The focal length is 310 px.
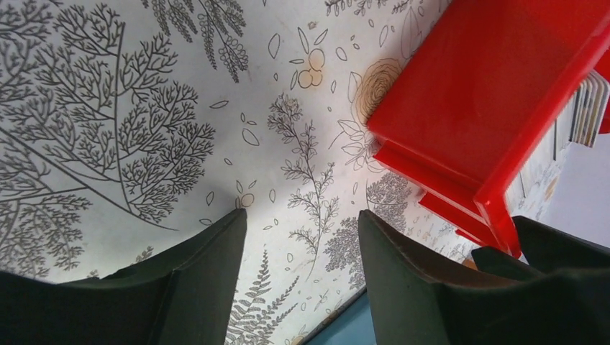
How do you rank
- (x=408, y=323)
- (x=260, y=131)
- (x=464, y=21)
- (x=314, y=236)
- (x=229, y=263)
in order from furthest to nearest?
(x=314, y=236) → (x=464, y=21) → (x=260, y=131) → (x=229, y=263) → (x=408, y=323)

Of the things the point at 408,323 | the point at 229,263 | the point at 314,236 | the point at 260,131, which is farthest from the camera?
the point at 314,236

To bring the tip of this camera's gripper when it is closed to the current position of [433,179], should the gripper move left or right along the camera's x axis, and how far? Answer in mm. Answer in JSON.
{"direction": "right", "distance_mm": 62}

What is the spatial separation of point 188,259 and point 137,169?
0.152 feet

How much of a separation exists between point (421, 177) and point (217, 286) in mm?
104

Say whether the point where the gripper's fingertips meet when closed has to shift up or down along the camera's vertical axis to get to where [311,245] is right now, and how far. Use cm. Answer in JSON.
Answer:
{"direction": "down", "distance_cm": 2.6}

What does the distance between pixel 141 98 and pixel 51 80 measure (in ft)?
0.08

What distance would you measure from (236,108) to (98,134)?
0.05 meters

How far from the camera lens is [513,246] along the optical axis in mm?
180

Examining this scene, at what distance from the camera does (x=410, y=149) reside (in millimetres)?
148

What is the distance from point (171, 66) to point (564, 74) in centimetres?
14.2

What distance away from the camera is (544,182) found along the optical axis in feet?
1.72

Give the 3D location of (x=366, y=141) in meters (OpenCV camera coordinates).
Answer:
(0.035, -0.020, 0.183)

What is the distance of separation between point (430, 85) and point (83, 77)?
0.473 feet

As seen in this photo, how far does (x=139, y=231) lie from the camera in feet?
0.40

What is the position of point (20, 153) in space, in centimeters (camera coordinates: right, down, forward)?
(-8.4, -0.7, 9.0)

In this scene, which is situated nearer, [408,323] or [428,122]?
[408,323]

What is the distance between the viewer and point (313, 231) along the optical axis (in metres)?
0.19

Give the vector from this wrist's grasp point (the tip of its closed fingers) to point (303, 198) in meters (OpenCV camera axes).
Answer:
(0.000, -0.006, 0.023)

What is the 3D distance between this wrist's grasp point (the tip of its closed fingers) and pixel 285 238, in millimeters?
35

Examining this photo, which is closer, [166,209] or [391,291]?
[391,291]

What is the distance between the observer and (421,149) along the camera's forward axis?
14.3cm

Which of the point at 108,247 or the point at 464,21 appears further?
the point at 464,21

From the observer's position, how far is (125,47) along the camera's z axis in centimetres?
9.3

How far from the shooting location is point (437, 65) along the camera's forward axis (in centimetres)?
15.7

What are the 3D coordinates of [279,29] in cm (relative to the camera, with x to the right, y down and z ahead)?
(-1.1, -5.7, 12.0)

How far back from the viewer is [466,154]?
12.8 cm
